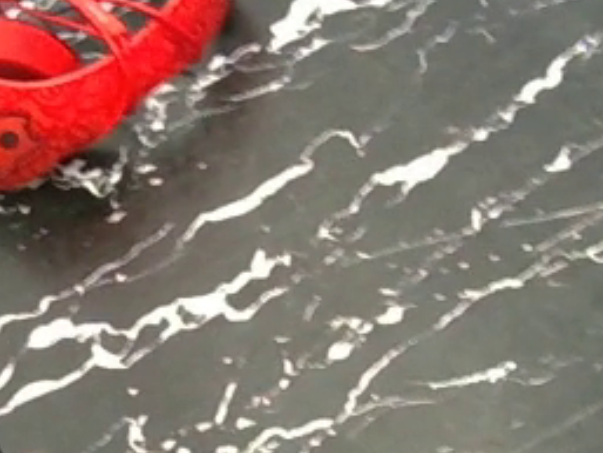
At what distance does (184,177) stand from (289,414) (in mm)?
143

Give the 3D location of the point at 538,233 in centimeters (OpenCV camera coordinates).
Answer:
(8.0, 0.4, 36.9)

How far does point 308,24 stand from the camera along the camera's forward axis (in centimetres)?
49.5

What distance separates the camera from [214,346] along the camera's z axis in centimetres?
38.6

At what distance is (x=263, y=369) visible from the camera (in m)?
0.370

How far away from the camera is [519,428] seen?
323 millimetres

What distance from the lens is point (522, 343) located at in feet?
1.122

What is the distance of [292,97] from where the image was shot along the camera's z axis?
46.4 centimetres

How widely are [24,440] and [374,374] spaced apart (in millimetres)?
142

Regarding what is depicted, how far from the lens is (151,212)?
44.8 centimetres

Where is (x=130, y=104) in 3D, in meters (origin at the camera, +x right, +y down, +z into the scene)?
(-0.078, -0.054, 0.462)

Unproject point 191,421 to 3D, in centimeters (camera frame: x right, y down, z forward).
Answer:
(-4.1, 7.1, 36.5)

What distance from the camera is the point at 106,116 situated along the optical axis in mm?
457

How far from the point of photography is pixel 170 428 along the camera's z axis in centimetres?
36.6

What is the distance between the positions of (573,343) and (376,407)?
0.065 m

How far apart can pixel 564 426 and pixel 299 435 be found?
8.5 centimetres

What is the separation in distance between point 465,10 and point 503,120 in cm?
7.3
